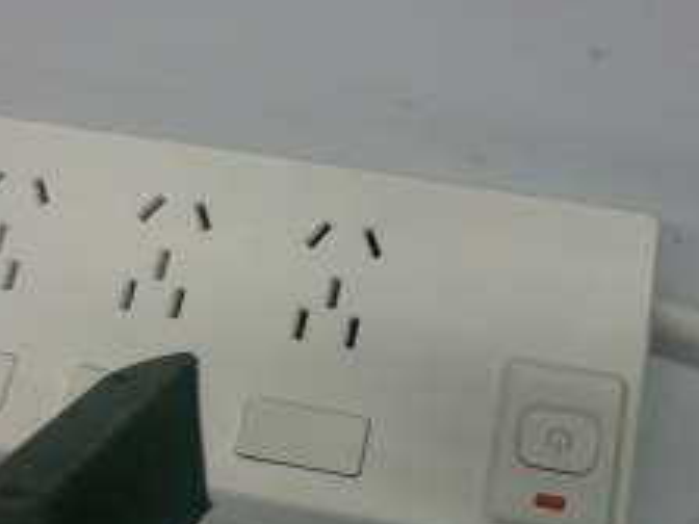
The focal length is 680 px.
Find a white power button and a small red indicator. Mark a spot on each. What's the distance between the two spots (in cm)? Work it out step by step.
White power button: at (560, 435), depth: about 15.2 cm
Small red indicator: at (550, 503), depth: about 14.9 cm
Difference in the image plane: about 1.5 cm
Depth difference = 15.2 - 14.9 = 0.3 cm
Total distance = sqrt(difference in the image plane^2 + depth difference^2) = sqrt(1.5^2 + 0.3^2) = 1.5 cm
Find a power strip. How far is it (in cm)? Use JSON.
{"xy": [407, 316], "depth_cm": 16.2}
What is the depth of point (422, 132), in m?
0.200
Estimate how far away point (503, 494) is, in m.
0.149
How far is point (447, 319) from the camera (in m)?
0.161
